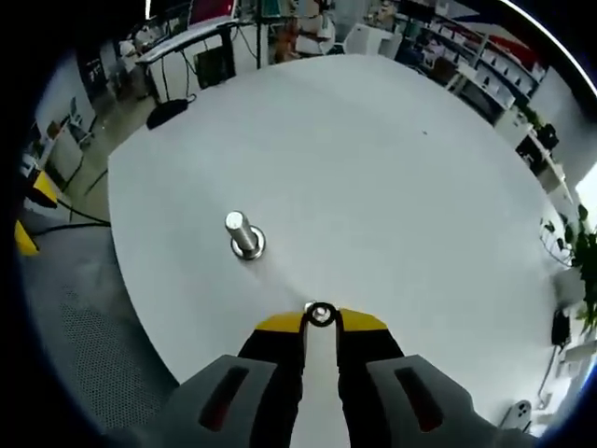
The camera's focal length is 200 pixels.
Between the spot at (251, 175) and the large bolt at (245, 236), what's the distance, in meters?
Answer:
0.120 meters.
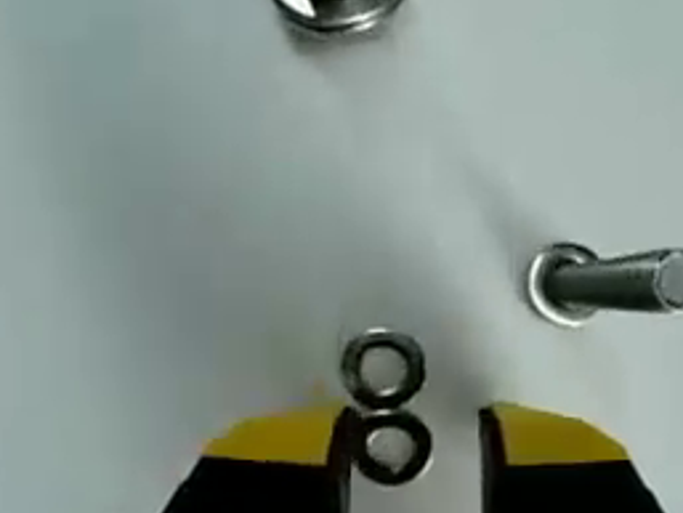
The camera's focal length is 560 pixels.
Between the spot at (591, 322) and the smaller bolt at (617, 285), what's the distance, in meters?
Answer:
0.046 meters.
